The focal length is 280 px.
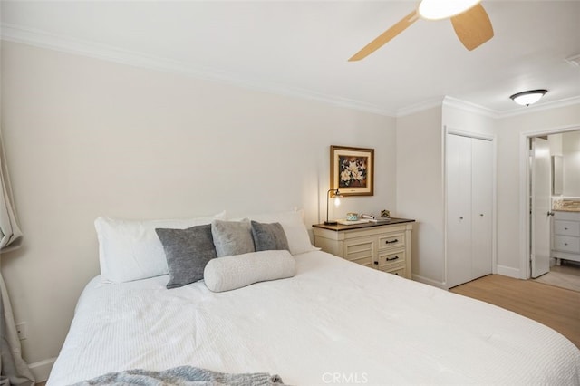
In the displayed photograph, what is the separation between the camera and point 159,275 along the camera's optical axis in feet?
6.31

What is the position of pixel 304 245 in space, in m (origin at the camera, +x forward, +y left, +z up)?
(2.54, -0.13, -0.47)

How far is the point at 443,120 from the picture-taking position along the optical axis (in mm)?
3418

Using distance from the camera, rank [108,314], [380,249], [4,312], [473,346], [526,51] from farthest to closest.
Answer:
[380,249] > [526,51] > [4,312] > [108,314] > [473,346]

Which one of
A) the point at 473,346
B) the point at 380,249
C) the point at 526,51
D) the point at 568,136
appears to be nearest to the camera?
the point at 473,346

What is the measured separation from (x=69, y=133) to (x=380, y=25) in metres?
2.30

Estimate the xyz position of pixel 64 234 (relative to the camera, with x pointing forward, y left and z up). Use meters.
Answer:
(2.01, 1.62, -0.30)

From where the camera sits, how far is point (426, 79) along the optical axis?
2785 millimetres

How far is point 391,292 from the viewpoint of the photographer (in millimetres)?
1624

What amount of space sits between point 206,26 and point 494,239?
180 inches

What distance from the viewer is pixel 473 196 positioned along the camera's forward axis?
3.80 meters

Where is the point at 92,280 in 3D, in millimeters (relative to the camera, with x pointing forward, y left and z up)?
(1933, 1364, -605)

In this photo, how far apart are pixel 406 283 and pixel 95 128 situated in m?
2.47

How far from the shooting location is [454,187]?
3.57m

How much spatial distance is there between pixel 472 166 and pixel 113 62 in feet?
13.8

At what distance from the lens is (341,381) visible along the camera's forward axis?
90 centimetres

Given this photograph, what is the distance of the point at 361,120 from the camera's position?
3617 millimetres

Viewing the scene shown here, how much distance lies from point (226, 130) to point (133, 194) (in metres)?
0.97

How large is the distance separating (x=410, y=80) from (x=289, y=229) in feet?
6.31

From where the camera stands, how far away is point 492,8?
66.2 inches

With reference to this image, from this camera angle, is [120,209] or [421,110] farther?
[421,110]

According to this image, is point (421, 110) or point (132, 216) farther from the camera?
point (421, 110)

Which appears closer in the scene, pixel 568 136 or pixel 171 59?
pixel 171 59
